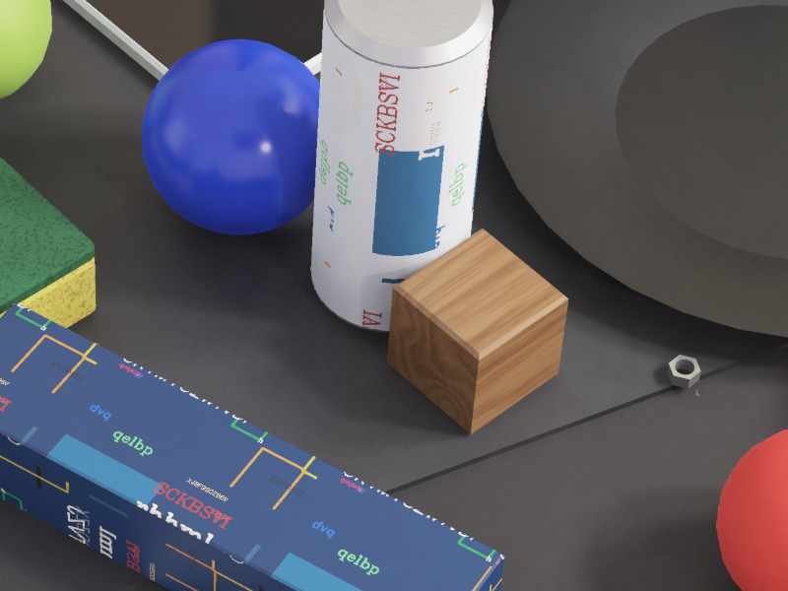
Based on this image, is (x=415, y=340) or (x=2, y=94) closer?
(x=415, y=340)

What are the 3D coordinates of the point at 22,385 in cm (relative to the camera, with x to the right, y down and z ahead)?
(-11.8, 2.9, 103.9)

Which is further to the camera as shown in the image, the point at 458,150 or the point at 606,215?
the point at 606,215

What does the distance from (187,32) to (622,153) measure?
6.44 inches

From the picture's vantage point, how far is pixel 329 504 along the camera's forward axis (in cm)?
101.4

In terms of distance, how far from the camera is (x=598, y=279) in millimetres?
1131

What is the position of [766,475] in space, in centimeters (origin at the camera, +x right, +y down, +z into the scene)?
(11.5, 5.5, 101.3)

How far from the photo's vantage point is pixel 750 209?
1151 millimetres

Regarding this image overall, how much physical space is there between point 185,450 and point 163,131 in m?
0.126

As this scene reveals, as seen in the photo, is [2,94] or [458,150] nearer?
[458,150]

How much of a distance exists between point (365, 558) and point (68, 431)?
10.4 centimetres

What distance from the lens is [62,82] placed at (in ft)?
3.871

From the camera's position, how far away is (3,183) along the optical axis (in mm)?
1100

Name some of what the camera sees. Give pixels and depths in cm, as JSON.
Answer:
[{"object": "block", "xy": [476, 330], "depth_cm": 105.9}, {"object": "nut", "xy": [687, 365], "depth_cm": 110.4}]

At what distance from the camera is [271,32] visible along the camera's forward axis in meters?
1.191

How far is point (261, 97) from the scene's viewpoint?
109.0 cm

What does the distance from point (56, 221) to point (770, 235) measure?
249 millimetres

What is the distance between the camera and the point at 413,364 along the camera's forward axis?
1086mm
